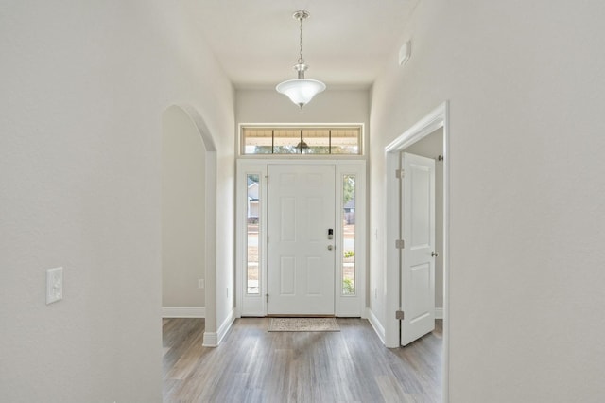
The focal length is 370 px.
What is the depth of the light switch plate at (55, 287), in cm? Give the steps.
Opposite edges: (54, 267), (54, 302)
Real size ~ 12.5 cm
Size in the image = 302 - 267 = 35 px
Depth = focal length * real size / size in the image = 370 * 12.5 / 35 = 132.1 cm
